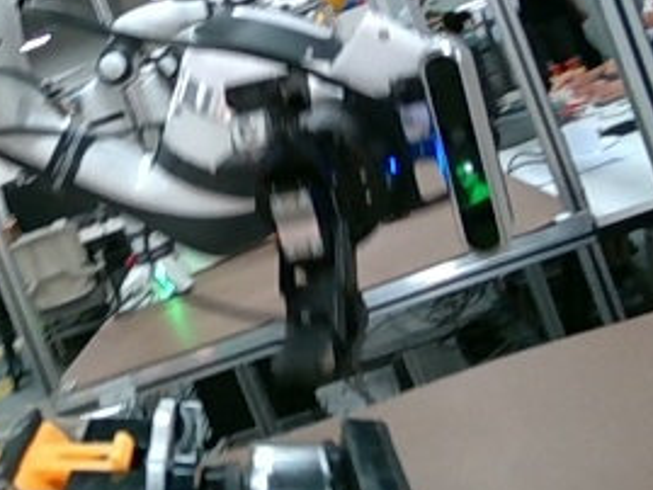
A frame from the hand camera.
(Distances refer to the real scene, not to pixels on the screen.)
Straight-line distance, pixel (586, 204) to pixel (571, 442): 104 centimeters.
From the camera's viewpoint, the farther of pixel (649, 98) and pixel (10, 481) is pixel (649, 98).
The range from the camera to pixel (423, 425) is 127 centimeters.
The distance separating pixel (10, 481) and pixel (423, 425) is roughly 116 centimeters.
